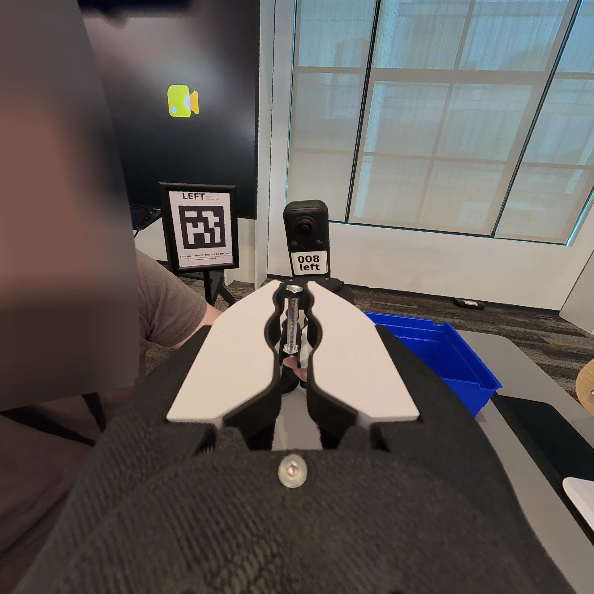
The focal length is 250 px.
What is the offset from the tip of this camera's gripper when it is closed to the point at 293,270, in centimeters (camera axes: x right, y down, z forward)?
(-0.3, -2.4, 14.2)

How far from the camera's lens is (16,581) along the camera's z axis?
278 mm

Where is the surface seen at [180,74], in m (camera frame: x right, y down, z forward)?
(-0.578, -1.104, 1.237)

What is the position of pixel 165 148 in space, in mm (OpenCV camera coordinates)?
(-733, -830, 1388)

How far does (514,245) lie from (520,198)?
469 mm

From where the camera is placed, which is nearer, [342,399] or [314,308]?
[342,399]

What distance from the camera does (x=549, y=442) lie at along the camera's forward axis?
419mm

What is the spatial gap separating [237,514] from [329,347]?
0.051 m

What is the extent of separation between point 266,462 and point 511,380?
722 millimetres

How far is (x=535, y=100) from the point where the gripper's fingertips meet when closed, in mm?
3423

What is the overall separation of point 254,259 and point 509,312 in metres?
2.930

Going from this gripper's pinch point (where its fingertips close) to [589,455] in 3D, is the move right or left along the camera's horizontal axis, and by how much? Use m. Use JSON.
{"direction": "right", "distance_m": 0.474}

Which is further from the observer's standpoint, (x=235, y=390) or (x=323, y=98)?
(x=323, y=98)

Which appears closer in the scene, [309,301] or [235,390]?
[235,390]

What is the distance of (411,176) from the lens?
2.590 metres

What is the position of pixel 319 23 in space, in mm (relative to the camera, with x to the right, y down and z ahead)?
(205, -2461, 2246)

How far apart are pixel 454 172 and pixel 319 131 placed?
1433mm

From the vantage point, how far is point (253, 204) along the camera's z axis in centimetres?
142.0

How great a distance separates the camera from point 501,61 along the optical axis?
2.147m

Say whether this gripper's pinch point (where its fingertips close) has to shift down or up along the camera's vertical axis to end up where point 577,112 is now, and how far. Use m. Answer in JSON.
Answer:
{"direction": "up", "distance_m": 1.618}

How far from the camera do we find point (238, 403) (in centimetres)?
6.7

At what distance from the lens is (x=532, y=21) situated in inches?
79.87

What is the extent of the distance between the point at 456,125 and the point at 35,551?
11.054 ft

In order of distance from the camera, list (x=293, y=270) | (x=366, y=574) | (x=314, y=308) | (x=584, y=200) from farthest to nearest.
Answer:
(x=584, y=200), (x=293, y=270), (x=314, y=308), (x=366, y=574)

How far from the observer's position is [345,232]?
2.839 meters

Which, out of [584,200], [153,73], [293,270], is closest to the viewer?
[293,270]

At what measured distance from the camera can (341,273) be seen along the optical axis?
3.019 metres
